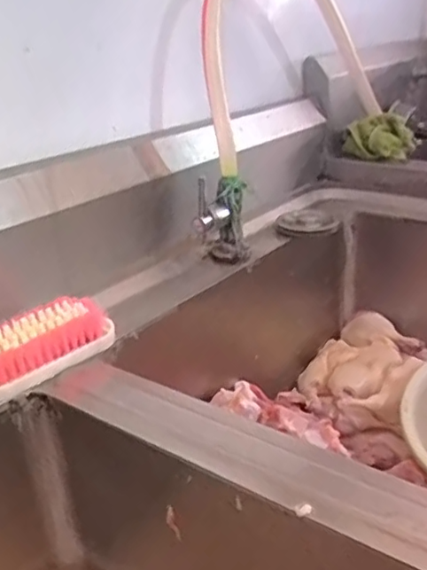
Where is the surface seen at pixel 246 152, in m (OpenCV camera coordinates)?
(0.047, -0.184, 0.866)

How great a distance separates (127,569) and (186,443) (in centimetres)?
18.2

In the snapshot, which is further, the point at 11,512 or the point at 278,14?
the point at 278,14

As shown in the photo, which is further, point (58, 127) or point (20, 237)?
point (58, 127)

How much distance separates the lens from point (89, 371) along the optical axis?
1.709ft

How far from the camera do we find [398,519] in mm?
340

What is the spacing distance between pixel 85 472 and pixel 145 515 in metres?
0.07

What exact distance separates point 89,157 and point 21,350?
214 millimetres

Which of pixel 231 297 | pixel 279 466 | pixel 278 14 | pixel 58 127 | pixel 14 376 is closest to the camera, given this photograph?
pixel 279 466

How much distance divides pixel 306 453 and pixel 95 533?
241 mm

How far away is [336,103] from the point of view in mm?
982

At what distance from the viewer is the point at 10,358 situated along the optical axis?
496 millimetres

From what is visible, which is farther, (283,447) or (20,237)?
(20,237)

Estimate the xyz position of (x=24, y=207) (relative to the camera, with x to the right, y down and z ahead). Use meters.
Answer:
(-0.174, -0.070, 0.580)

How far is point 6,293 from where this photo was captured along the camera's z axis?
1.894 ft

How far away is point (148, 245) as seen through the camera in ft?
2.29

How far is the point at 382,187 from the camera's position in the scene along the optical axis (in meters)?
1.00

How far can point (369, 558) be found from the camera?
332mm

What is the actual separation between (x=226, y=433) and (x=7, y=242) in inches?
11.12

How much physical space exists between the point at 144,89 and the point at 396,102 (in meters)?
0.62

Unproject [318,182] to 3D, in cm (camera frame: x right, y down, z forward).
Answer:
(17.1, -16.6, 99.4)

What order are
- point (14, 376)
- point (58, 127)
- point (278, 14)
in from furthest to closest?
point (278, 14), point (58, 127), point (14, 376)

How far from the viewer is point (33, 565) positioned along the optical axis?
543mm
